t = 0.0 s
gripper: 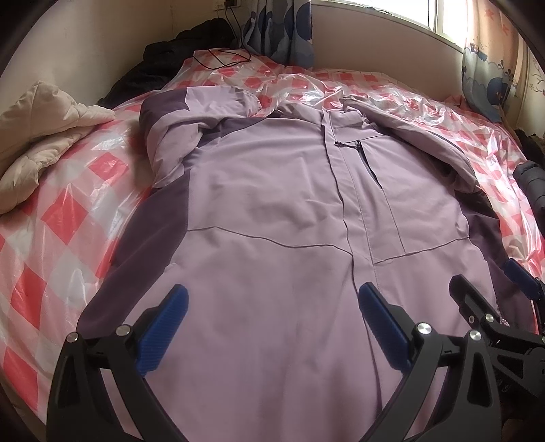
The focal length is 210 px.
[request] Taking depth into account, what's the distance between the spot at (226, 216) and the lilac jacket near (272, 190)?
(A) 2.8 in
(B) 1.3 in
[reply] (A) 2.8 in
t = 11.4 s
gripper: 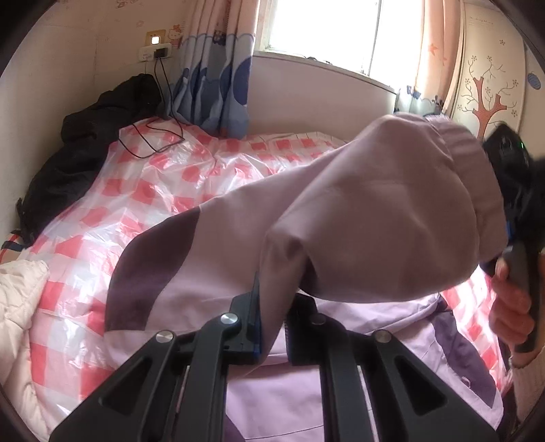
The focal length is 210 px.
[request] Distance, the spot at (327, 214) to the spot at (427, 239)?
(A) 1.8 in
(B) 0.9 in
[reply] (A) 1.8 in
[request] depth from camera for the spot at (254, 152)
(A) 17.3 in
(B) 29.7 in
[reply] (B) 29.7 in
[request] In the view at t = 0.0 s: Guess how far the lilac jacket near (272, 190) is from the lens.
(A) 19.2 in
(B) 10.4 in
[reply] (B) 10.4 in
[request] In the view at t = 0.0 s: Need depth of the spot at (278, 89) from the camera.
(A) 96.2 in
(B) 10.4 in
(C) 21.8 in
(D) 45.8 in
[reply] (C) 21.8 in
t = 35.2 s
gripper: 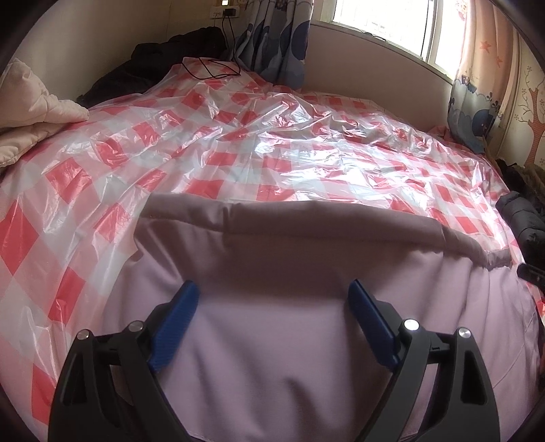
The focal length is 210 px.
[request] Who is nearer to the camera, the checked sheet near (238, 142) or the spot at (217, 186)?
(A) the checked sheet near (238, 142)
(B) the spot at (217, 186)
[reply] (B) the spot at (217, 186)
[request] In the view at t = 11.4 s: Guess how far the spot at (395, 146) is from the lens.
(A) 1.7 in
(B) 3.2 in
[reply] (B) 3.2 in
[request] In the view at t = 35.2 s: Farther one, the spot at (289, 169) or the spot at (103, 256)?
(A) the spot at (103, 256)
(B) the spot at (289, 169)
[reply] (B) the spot at (289, 169)
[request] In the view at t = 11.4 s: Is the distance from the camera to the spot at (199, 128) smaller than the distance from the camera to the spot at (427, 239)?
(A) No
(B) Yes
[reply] (A) No
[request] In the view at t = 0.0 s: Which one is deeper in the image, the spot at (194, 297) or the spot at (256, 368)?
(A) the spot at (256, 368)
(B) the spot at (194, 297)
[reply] (B) the spot at (194, 297)
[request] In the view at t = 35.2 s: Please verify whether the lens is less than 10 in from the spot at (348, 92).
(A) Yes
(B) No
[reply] (B) No
